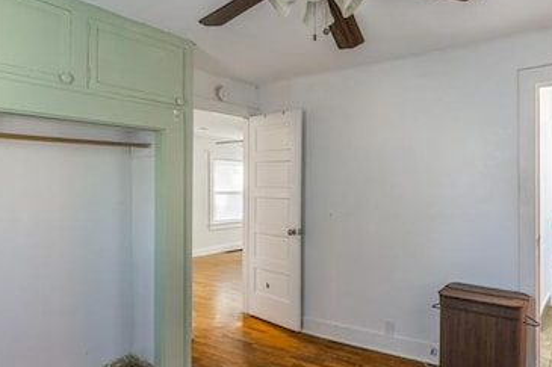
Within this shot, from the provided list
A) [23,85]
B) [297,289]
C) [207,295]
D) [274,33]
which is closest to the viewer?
[23,85]

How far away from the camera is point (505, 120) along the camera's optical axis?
275cm

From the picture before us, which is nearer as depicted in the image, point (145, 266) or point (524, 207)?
point (524, 207)

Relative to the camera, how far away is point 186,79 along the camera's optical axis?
3.13m

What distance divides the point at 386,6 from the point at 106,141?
2.21m

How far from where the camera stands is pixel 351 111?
11.9 ft

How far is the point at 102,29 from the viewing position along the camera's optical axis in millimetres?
2687

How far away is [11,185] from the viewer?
9.29 feet

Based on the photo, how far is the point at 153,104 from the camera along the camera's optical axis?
2937mm

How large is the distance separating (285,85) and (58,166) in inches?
84.6

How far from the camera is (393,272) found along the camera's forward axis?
131 inches

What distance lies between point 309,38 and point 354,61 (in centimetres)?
66

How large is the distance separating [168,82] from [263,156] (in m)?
1.46

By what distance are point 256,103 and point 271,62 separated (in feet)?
2.79

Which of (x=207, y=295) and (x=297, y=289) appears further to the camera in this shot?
(x=207, y=295)

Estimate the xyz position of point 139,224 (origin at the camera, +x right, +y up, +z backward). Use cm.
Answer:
(-104, -32, -340)

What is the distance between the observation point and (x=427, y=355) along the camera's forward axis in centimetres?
310

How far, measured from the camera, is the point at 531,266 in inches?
103

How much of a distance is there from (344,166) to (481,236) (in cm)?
135

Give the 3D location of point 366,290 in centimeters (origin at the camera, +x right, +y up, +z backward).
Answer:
(82, -95, -351)

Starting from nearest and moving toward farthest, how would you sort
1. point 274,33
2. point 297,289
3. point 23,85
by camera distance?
point 23,85 < point 274,33 < point 297,289

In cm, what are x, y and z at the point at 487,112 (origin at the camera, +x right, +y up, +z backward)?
(159, 53, -283)

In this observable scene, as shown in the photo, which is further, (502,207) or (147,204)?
(147,204)
